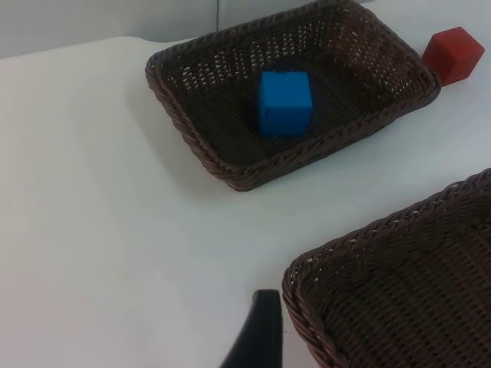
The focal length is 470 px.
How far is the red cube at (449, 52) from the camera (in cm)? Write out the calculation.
True size: about 7.1 cm
Edge pixels: (433, 36), (470, 73)
Size in pixels = sqrt((470 - 433)^2 + (73 - 36)^2) = 52 px
Depth = focal length * true size / size in pixels = 470 * 7.1 / 52 = 64.2 cm
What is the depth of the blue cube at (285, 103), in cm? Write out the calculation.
True size: about 6.7 cm
Edge pixels: (285, 72), (285, 134)
Size in pixels = 134 - 72 = 62 px
Depth = focal length * true size / size in pixels = 470 * 6.7 / 62 = 50.8 cm
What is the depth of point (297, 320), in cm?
37.0
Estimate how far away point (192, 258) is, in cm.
45.9
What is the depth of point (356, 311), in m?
0.429
